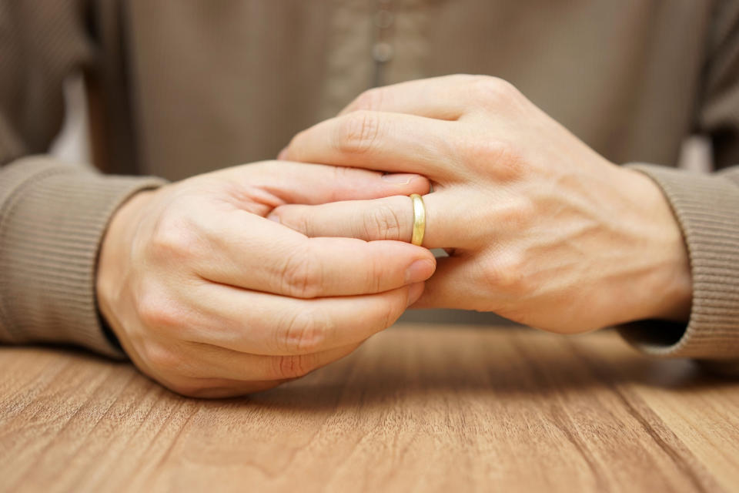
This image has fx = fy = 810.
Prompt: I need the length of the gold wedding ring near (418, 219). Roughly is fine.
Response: 2 cm

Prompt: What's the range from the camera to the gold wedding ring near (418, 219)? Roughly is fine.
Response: 32 cm

